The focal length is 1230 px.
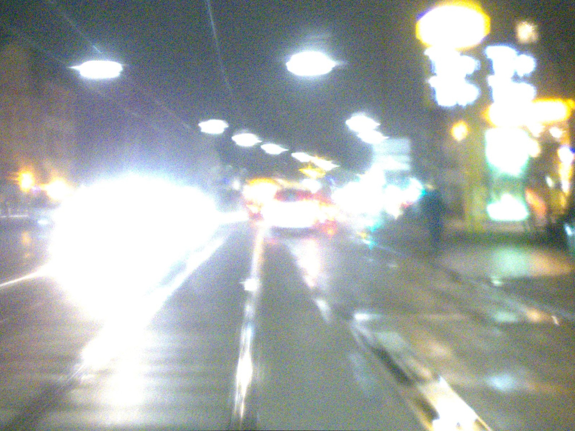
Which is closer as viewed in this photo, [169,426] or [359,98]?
[169,426]

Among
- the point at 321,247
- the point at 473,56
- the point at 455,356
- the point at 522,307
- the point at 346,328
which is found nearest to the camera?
the point at 455,356

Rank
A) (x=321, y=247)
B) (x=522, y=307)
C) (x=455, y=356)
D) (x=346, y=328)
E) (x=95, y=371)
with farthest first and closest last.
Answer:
(x=321, y=247), (x=522, y=307), (x=346, y=328), (x=455, y=356), (x=95, y=371)

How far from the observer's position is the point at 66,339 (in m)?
13.7

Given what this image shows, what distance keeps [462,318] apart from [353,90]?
45400 millimetres

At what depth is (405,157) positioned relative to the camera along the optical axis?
61.0m

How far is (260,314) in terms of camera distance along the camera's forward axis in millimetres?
16368

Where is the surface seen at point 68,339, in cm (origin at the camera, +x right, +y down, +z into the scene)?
(-241, 136, 1353)

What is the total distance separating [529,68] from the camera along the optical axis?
4393cm

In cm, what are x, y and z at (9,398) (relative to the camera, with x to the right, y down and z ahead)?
(-217, 142, 957)

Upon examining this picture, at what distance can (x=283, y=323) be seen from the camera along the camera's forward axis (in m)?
15.2

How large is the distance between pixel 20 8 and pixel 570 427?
30150 mm

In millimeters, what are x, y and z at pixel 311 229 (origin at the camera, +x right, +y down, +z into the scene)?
(950, 568, 49988)

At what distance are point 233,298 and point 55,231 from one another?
164 ft

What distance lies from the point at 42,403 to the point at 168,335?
4.55 metres

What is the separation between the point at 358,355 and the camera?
12264 mm

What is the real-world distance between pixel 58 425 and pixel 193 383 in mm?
2055

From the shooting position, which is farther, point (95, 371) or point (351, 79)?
point (351, 79)

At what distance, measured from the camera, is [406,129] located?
6084 centimetres

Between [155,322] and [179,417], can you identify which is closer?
[179,417]

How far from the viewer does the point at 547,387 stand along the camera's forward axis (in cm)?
1047

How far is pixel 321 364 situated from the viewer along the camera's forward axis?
451 inches

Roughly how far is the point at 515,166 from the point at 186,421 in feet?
99.4
